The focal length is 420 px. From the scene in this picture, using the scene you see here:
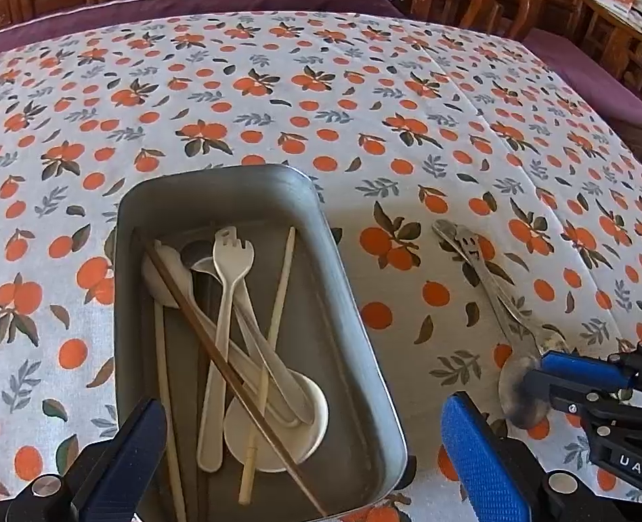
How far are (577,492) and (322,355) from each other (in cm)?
18.8

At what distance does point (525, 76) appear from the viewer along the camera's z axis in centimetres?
58.4

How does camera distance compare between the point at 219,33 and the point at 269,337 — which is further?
the point at 219,33

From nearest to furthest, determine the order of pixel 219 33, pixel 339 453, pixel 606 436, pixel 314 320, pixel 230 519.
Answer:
pixel 606 436 < pixel 230 519 < pixel 339 453 < pixel 314 320 < pixel 219 33

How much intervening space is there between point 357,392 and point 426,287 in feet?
0.325

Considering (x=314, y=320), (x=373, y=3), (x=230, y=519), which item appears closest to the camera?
(x=230, y=519)

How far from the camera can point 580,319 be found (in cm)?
29.0

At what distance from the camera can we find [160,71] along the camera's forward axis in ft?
1.444

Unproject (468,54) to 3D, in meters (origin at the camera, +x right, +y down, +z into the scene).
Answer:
(0.243, -0.340, 0.594)

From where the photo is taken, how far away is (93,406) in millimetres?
205

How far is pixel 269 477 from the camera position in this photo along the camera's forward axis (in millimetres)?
197

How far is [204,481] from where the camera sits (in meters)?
0.190

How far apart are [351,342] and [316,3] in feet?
3.370

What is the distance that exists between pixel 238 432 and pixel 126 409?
5.9 centimetres

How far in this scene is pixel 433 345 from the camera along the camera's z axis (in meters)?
0.260

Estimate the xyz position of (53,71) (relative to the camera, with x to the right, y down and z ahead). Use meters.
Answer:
(-0.361, -0.267, 0.441)

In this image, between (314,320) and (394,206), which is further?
(394,206)

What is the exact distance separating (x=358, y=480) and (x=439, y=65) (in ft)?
1.782

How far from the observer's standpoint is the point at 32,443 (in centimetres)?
18.3

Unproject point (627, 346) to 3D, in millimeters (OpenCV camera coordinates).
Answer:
(263, 67, 281)

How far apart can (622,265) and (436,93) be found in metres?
0.296

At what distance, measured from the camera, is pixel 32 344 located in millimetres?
221

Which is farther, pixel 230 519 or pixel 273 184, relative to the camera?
pixel 273 184
